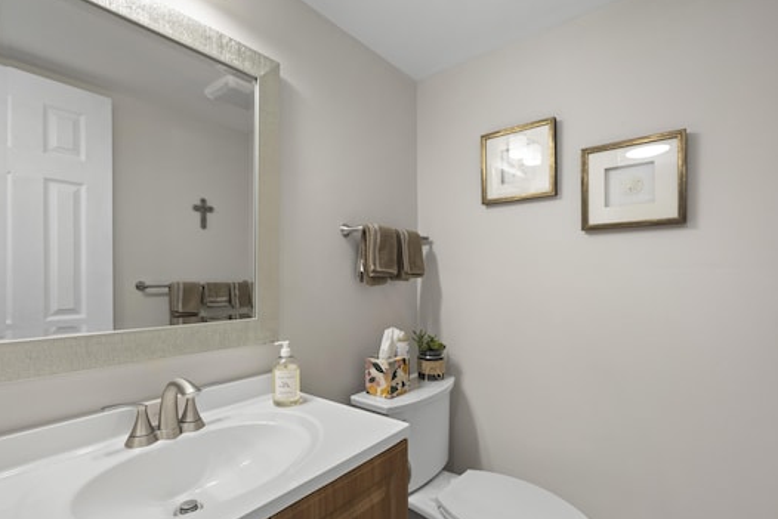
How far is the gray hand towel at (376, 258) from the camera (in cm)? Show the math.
Edge pixels: (378, 224), (378, 284)
Actual span ≈ 23.0 cm
Apparent span = 284 - 224 = 60 px
Focal length ≈ 400 px
Distance from the camera = focal length × actual span / apparent span = 400 × 23.0 / 60 = 153.3 cm
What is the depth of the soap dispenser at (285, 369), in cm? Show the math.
Edge pixels: (287, 340), (286, 406)
Actual span ≈ 18.7 cm
Apparent span = √((287 - 286)² + (406 - 340)²) = 66 px
Distance from the camera = focal length × actual span / apparent span = 400 × 18.7 / 66 = 113.3 cm
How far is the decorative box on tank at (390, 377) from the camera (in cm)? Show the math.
Edge pixels: (364, 377), (410, 377)
Actual span ≈ 16.8 cm
Apparent span = 410 - 364 = 46 px
Distance from the camera = focal length × actual span / apparent span = 400 × 16.8 / 46 = 146.1 cm
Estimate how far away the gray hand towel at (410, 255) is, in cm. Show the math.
Edge pixels: (408, 229), (408, 280)
Actual span ≈ 21.1 cm
Apparent span = 280 - 229 = 51 px
Distance from the camera = focal length × actual span / apparent span = 400 × 21.1 / 51 = 165.5 cm
